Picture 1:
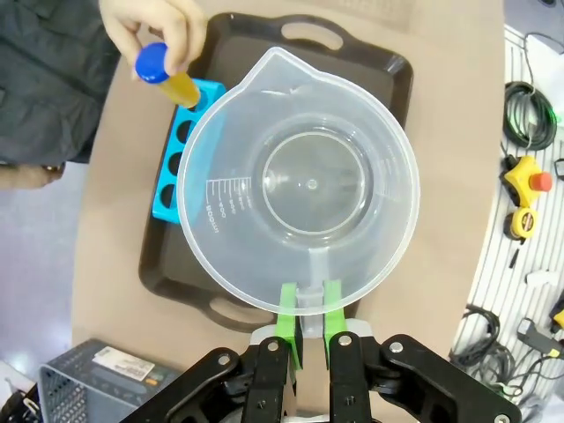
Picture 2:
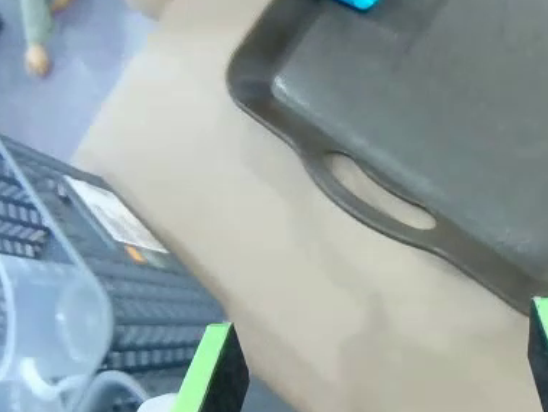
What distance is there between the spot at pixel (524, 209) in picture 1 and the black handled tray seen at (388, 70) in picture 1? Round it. 40 cm
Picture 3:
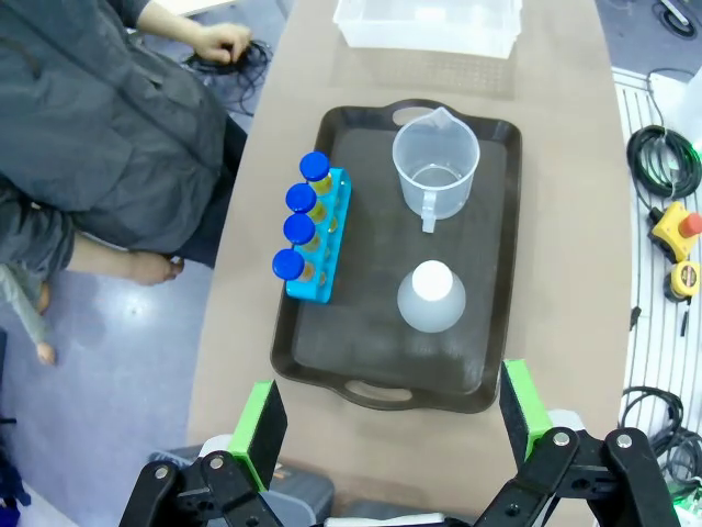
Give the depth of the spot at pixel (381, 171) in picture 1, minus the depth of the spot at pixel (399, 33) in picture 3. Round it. -41 cm
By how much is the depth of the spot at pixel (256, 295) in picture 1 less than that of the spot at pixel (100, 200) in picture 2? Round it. 27 cm
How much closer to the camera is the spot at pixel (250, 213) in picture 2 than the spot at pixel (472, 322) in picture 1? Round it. 19 cm
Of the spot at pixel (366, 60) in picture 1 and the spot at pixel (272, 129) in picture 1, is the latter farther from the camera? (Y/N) N
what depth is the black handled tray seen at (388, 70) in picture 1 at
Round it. 40 cm
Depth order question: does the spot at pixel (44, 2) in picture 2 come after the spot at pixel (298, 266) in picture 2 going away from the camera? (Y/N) Y
